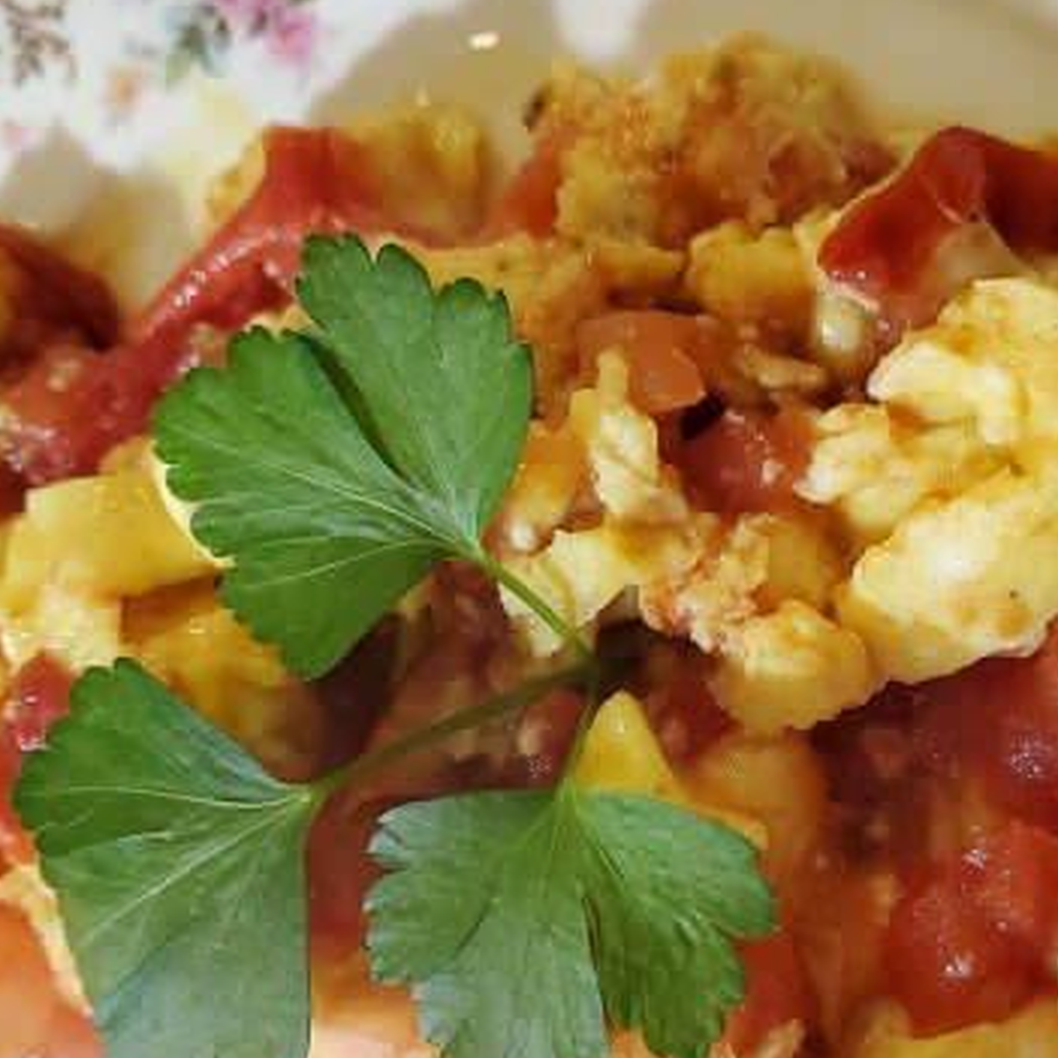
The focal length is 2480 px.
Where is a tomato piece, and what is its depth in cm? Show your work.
Location: (191, 308)
Edges: (16, 471), (360, 152)
Apparent size = sqrt((360 - 16)^2 + (471 - 152)^2) = 469 px
True size ≈ 4.4 cm
Distance = focal length * true size / apparent size = 2480 * 4.4 / 469 = 23.3 cm
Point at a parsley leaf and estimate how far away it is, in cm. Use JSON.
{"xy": [176, 890], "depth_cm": 19.5}
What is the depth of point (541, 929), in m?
0.188
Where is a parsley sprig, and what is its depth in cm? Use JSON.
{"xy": [459, 869], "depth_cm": 18.9}
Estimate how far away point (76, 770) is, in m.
0.195
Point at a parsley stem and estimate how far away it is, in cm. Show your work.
Location: (456, 727)
Edges: (308, 788), (598, 679)
Apparent size = sqrt((598 - 308)^2 + (788 - 679)^2) = 310 px
True size ≈ 2.4 cm
Distance = focal length * true size / apparent size = 2480 * 2.4 / 310 = 19.2 cm
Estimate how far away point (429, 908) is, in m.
0.189
